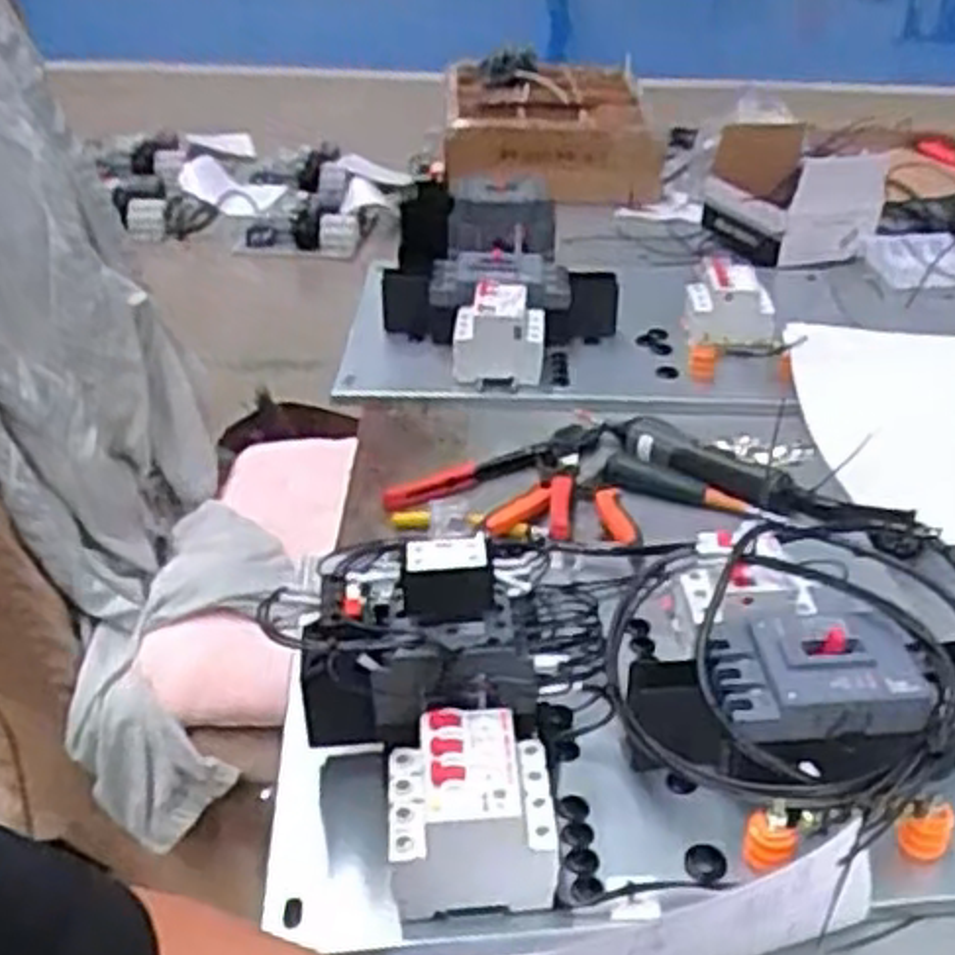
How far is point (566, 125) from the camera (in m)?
1.456
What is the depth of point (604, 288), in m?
1.030
